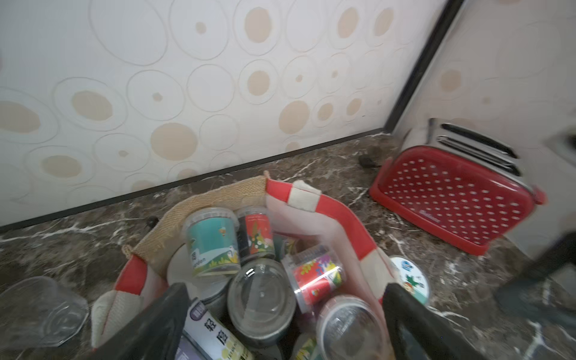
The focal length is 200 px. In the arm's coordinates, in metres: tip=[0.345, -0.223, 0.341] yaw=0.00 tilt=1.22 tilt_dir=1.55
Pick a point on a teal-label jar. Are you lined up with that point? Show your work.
Teal-label jar: pixel (212, 243)
Going straight down, the gripper lands at: (273, 343)
Error right in the image: about -0.073 m
Error up in the image: about 0.076 m
Image right, in the arm's axes = (cos(yaw), sin(yaw)) = (cos(0.00), sin(0.00)) = (1.000, 0.000)
Image up, in the arm's axes = (-sin(yaw), cos(yaw)) = (0.000, 1.000)
Move = error right * image right + error up * image up = -0.073 * (1.000, 0.000) + 0.076 * (0.000, 1.000) = (-0.073, 0.076) m
Goal = tip + move = (0.345, -0.223) + (-0.073, 0.076) = (0.272, -0.147) m
Distance to move = sqrt((-0.073)^2 + 0.076^2) = 0.105 m
Lined up (within 0.02 m)? 0.105 >= 0.02, so no
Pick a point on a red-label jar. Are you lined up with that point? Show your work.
Red-label jar: pixel (257, 233)
Going straight down, the gripper lands at: (273, 343)
Error right in the image: about -0.028 m
Error up in the image: about 0.112 m
Image right, in the arm's axes = (cos(yaw), sin(yaw)) = (cos(0.00), sin(0.00)) = (1.000, 0.000)
Image up, in the arm's axes = (-sin(yaw), cos(yaw)) = (0.000, 1.000)
Move = error right * image right + error up * image up = -0.028 * (1.000, 0.000) + 0.112 * (0.000, 1.000) = (-0.028, 0.112) m
Goal = tip + move = (0.345, -0.223) + (-0.028, 0.112) = (0.317, -0.111) m
Distance to move = sqrt((-0.028)^2 + 0.112^2) = 0.115 m
Lined up (within 0.02 m)? 0.115 >= 0.02, so no
